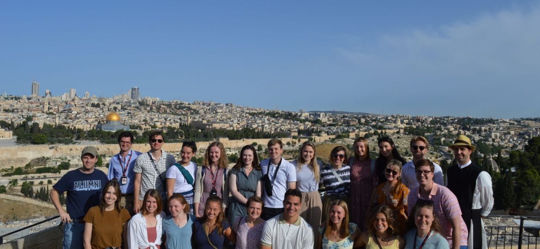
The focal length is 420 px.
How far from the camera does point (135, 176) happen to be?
3.76 m

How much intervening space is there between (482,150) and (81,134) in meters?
46.4

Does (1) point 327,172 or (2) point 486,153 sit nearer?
(1) point 327,172

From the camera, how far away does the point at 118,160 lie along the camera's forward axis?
153 inches

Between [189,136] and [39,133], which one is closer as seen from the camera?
[39,133]

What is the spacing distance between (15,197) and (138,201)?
60.6ft

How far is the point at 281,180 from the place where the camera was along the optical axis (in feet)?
11.9

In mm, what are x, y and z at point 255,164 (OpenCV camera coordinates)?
(-126, 360, 3729)

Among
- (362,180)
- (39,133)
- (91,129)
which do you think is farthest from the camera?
(91,129)

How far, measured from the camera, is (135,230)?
10.2ft

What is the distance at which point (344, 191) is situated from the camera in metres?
3.69

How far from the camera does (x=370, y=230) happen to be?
2.94 m

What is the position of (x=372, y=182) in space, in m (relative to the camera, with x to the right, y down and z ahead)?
(0.90, 0.51, 3.67)

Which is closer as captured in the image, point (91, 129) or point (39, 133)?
point (39, 133)

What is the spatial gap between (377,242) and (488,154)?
149ft

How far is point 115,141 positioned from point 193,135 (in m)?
12.7

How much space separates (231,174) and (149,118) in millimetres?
76099

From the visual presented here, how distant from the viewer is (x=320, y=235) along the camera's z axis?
3.05 m

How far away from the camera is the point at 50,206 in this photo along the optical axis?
18250 mm

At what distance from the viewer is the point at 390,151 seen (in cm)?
376

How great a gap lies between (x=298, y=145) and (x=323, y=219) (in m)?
44.7

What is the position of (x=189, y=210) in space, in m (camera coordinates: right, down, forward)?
(-0.67, 0.73, 3.51)

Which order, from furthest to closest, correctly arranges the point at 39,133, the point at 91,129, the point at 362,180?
the point at 91,129, the point at 39,133, the point at 362,180
